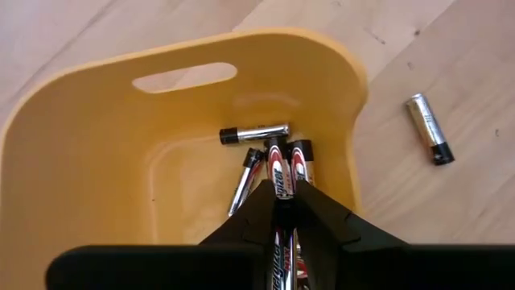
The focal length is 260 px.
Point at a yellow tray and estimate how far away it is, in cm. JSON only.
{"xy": [96, 153], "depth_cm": 14.1}
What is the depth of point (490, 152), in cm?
14.9
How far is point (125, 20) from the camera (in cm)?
19.5
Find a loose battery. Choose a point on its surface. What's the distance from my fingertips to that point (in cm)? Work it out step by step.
Where the fingertips would meet: at (283, 193), depth ≈ 11.0 cm
Loose battery: at (427, 128), depth ≈ 15.1 cm
Forward = object depth - fingertip depth = 15.1 - 11.0 = 4.1 cm
Right of the fingertips ≈ 8.8 cm
Down from the fingertips ≈ -3.0 cm
Total distance = √(forward² + right² + down²) = √(4.1² + 8.8² + (-3.0)²) = 10.2 cm
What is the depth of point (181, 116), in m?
0.155
